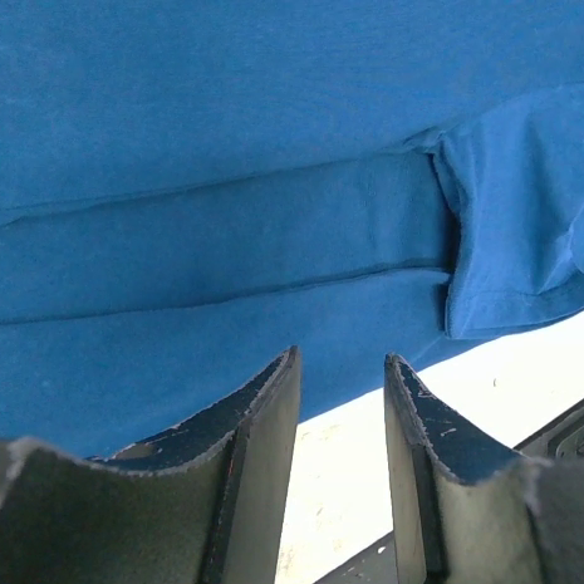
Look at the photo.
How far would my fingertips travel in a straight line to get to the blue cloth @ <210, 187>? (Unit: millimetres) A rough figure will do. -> 110mm away.
